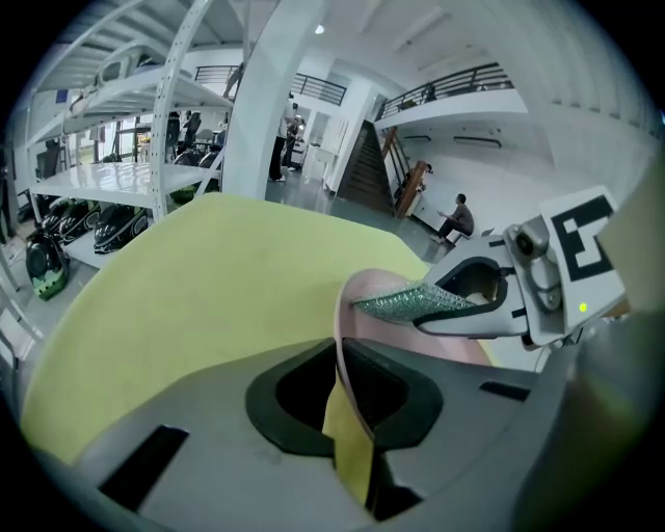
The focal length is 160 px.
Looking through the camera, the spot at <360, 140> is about 89 inches away.
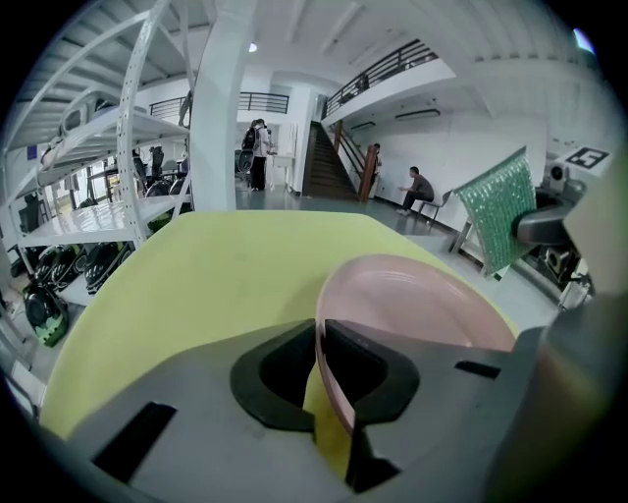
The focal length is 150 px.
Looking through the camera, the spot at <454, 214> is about 93 inches away.
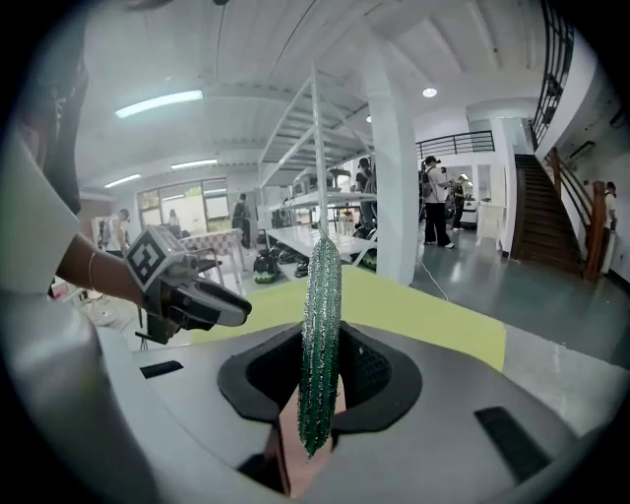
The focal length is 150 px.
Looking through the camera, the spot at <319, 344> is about 3 inches away.
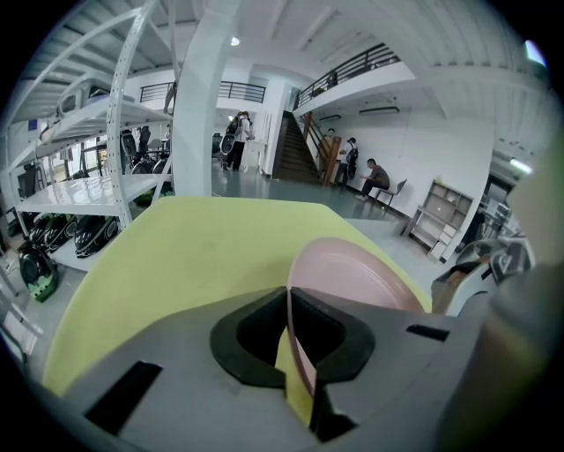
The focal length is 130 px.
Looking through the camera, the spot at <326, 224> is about 16 inches away.
